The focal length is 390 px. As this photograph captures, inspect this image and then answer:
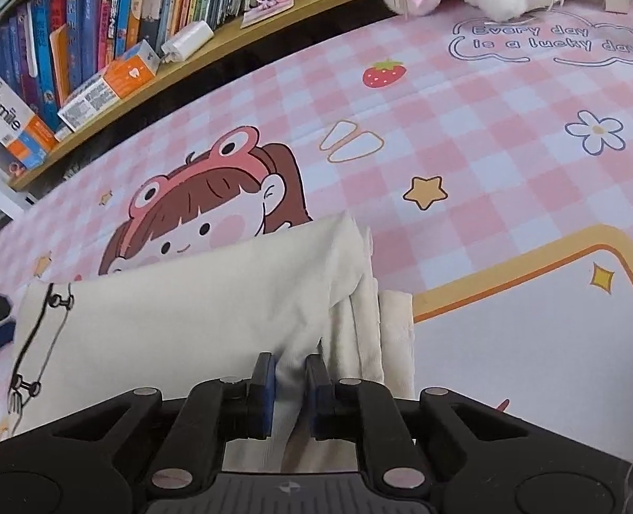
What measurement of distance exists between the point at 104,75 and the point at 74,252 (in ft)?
0.748

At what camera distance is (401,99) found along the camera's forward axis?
273 mm

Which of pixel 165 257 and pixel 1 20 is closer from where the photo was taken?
pixel 165 257

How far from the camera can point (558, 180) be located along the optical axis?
0.190 m

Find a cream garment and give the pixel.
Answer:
(194, 319)

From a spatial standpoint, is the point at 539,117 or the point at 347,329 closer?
the point at 347,329

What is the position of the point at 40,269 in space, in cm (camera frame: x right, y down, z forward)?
(-30.9, 1.2, 36.6)

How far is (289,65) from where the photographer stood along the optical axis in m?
0.369

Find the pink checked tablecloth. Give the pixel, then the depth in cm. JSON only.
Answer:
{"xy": [484, 140], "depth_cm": 22.4}

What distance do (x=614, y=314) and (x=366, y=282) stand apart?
0.121 m

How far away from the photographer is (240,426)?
0.088 meters

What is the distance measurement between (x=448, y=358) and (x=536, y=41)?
0.900 ft

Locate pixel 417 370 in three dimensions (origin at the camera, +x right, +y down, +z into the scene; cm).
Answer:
(4.6, 5.0, 16.9)

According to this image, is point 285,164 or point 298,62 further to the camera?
point 298,62

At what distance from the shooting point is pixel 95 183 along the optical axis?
40.8 cm

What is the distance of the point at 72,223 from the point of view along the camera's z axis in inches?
15.05

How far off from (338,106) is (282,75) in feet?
0.339

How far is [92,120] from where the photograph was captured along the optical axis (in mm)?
433

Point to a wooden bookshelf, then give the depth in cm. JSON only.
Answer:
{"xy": [215, 31], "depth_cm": 41.4}

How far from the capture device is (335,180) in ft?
0.830
